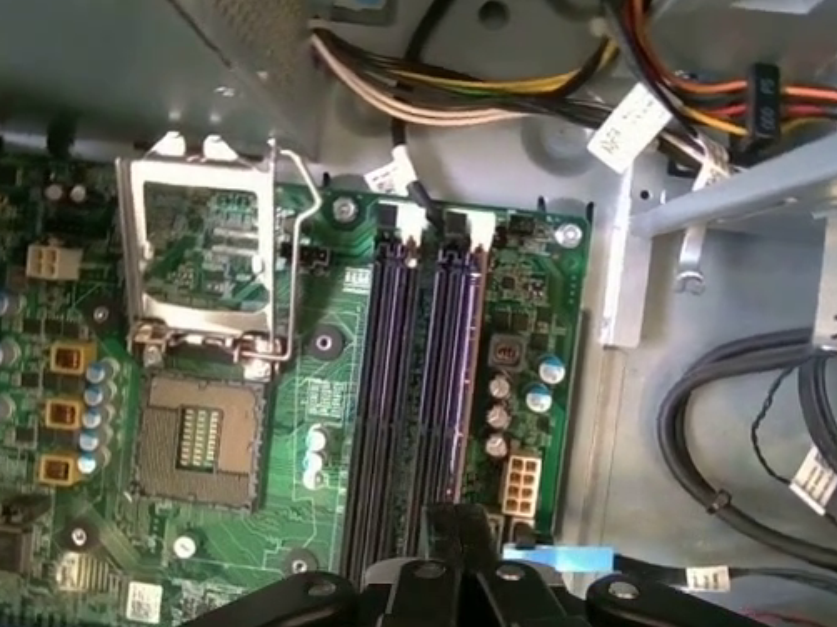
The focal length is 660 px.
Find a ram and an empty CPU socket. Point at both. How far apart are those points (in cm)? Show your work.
Ram: pixel (461, 367), depth ≈ 19.9 cm
Empty CPU socket: pixel (205, 434), depth ≈ 21.7 cm
Difference in the image plane ≈ 8.6 cm
Depth difference = 21.7 - 19.9 = 1.8 cm
Straight-line distance = √(difference in the image plane² + depth difference²) = √(8.6² + 1.8²) = 8.8 cm
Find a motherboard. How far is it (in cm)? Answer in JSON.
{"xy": [7, 466], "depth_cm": 22.1}
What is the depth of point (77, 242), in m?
0.22
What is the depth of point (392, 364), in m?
0.21
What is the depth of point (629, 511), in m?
0.23
